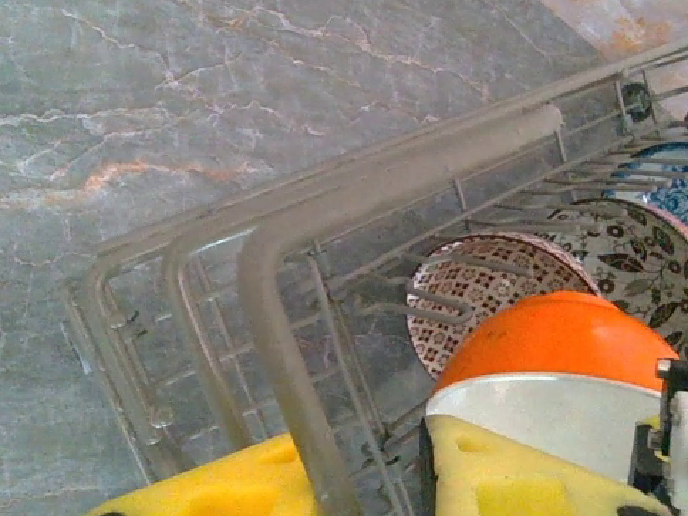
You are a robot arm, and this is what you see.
Is pixel (370, 71) out past 10 centimeters from the camera? Yes or no?
Answer: Yes.
Give me the depth of pixel (179, 196). Tell me briefly.
Answer: Approximately 30.3 centimeters.
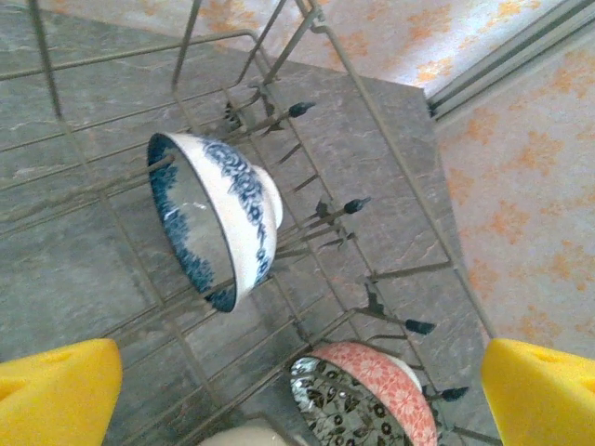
Is pixel (163, 306) out past 10 centimeters from the camera? Yes or no?
Answer: Yes.
Give me the depth of pixel (562, 204). Tell me briefly.
Answer: Approximately 42.9 centimeters.
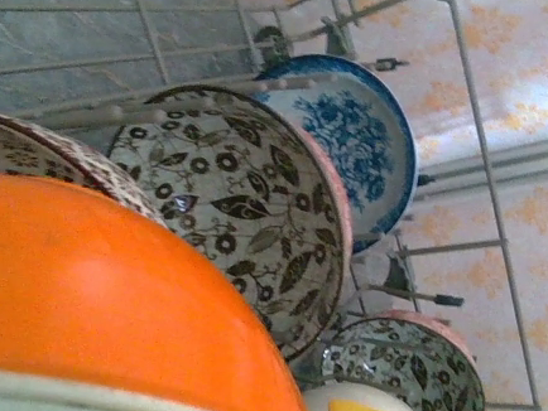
Is pixel (308, 245) out past 12 centimeters from the camera? Yes or no?
Answer: Yes.
Give me the depth of pixel (522, 303). Tell me briefly.
Answer: Approximately 52.3 centimeters.
